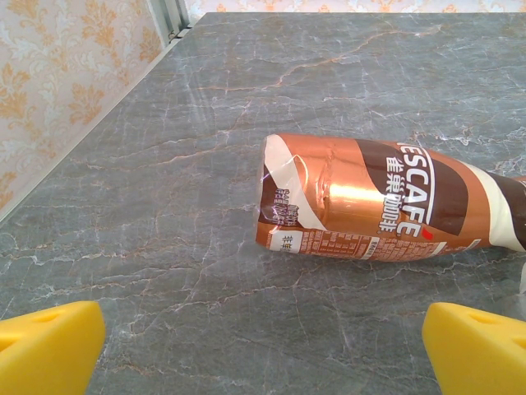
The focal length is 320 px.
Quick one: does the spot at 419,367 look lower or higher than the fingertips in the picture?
lower
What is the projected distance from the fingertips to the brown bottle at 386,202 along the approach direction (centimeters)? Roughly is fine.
roughly 5 centimeters
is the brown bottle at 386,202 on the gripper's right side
yes
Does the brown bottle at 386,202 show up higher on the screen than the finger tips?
yes
